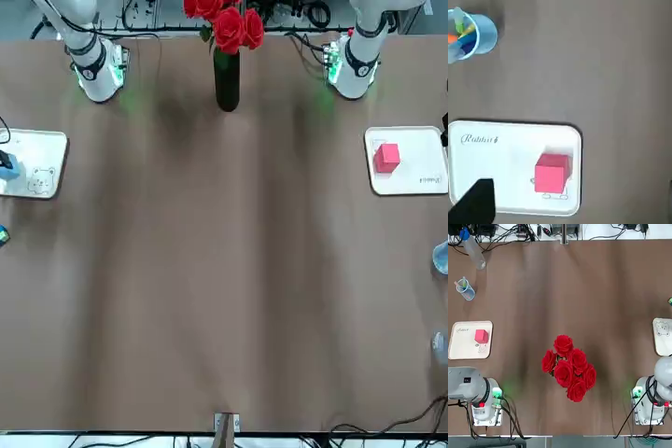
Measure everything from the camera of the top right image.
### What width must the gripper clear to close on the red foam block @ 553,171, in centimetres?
Around 7.9 cm, I'd say.

